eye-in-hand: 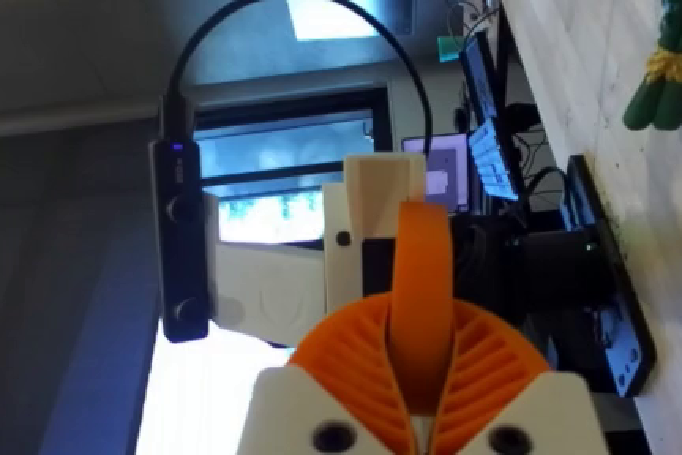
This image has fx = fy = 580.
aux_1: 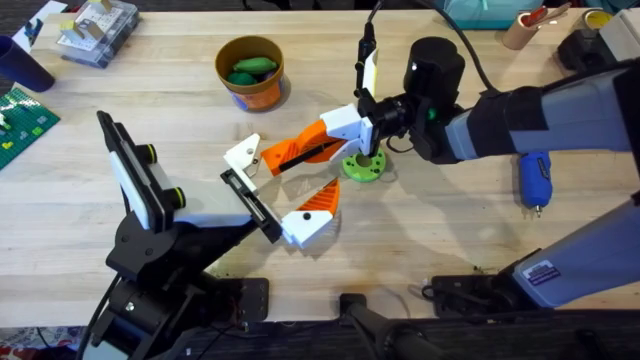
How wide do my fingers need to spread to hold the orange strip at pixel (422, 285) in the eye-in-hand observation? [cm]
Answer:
1.6 centimeters
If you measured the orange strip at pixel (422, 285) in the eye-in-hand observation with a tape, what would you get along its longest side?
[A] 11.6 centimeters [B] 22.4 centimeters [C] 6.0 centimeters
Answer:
C
